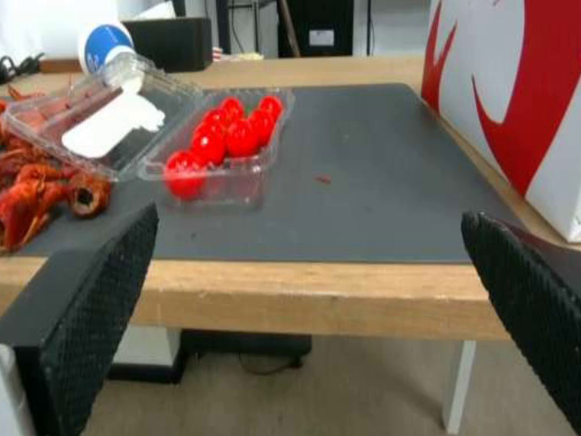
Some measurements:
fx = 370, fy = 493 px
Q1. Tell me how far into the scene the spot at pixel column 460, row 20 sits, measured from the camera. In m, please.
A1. 0.339 meters

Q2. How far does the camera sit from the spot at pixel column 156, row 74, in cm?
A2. 43.3 centimeters

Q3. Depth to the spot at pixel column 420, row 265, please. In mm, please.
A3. 222 millimeters

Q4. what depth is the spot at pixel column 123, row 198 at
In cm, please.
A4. 29.8 centimeters

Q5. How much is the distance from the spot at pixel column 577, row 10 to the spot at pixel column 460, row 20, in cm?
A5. 13.5 centimeters

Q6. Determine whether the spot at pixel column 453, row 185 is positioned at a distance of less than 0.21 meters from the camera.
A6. No

